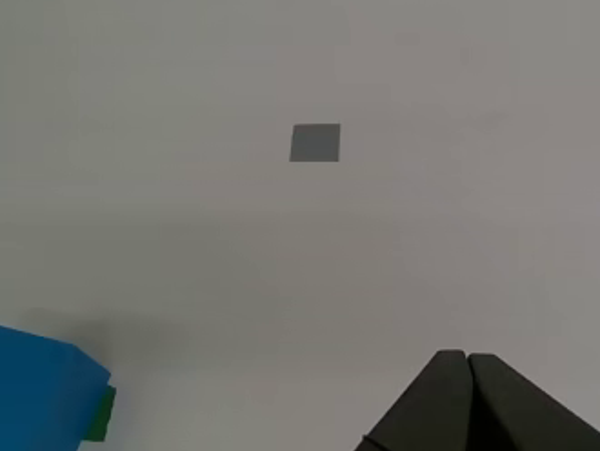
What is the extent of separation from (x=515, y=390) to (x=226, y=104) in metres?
0.33

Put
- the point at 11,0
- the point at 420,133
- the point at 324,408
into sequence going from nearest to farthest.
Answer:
1. the point at 324,408
2. the point at 420,133
3. the point at 11,0

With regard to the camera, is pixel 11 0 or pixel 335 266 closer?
pixel 335 266

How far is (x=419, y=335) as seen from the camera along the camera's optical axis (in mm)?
312

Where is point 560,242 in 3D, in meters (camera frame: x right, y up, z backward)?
(0.124, -0.008, -0.322)

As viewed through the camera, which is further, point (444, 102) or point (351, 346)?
point (444, 102)

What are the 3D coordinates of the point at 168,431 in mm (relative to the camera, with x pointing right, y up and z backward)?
(-56, -89, -312)

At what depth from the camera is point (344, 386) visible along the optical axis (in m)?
0.31

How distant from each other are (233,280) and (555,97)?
0.19 metres

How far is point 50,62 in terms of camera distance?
0.43 meters

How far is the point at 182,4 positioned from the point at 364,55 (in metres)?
0.12

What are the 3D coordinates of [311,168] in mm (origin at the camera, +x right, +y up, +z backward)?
(7, 29, -364)

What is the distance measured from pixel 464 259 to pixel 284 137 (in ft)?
0.38

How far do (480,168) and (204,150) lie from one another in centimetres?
14.4

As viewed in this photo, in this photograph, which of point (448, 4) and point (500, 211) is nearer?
point (500, 211)

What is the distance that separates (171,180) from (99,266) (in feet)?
0.18

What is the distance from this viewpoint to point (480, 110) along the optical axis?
366 mm

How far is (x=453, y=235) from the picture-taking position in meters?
0.33

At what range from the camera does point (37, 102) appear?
413 millimetres

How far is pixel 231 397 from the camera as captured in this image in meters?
0.31

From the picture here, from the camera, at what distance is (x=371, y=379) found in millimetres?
307

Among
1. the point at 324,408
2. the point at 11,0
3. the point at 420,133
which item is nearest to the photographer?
the point at 324,408

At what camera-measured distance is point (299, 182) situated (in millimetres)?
361
